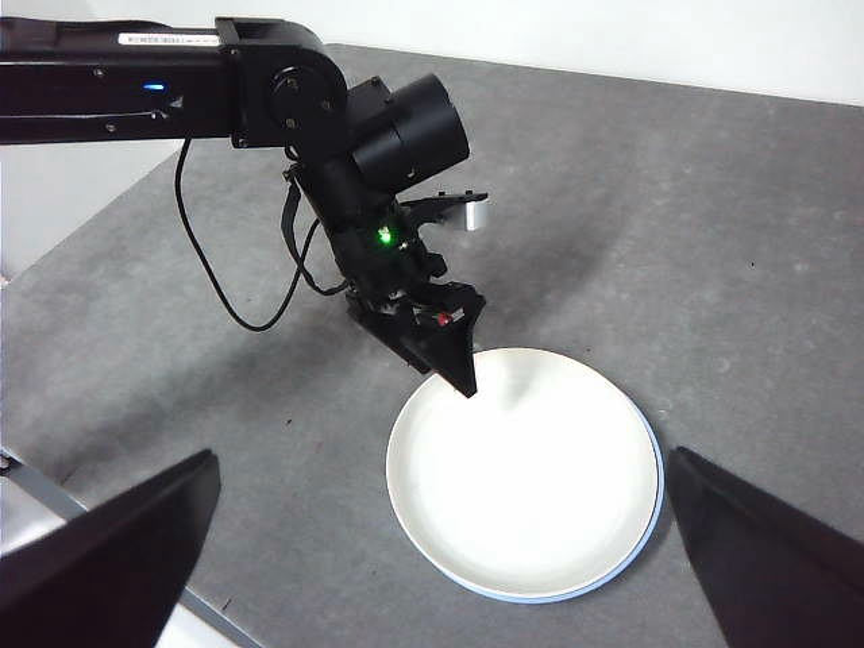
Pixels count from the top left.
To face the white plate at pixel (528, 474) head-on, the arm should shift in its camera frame down.
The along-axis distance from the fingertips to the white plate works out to 302mm.
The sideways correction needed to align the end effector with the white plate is 68mm to the right.
